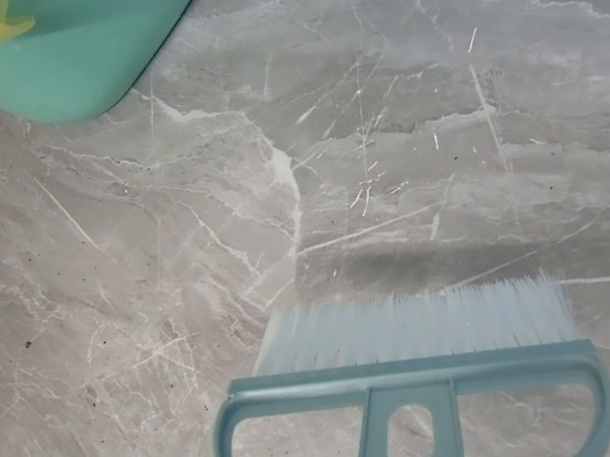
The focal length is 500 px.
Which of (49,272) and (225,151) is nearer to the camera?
(225,151)

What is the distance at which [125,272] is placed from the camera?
0.913 ft

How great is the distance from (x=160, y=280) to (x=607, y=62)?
228mm

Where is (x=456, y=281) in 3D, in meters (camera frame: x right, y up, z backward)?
(0.064, -0.021, -0.200)

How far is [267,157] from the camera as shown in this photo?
258 millimetres

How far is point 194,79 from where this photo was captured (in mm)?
290

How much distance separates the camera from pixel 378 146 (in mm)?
233

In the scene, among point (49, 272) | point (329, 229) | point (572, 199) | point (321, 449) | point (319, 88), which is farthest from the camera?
point (49, 272)

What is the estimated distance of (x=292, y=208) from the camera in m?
0.244

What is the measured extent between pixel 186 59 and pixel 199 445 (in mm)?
187

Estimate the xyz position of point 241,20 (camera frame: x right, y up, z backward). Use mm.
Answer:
(-29, 101, -286)

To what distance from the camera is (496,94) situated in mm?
213

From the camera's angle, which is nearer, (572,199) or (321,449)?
(572,199)

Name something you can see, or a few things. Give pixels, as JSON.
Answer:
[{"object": "brush", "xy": [418, 400]}]

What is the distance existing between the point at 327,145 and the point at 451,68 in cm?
6.7

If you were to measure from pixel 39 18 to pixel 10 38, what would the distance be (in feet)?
0.046

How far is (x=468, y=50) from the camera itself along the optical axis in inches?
8.82

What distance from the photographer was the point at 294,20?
0.890ft
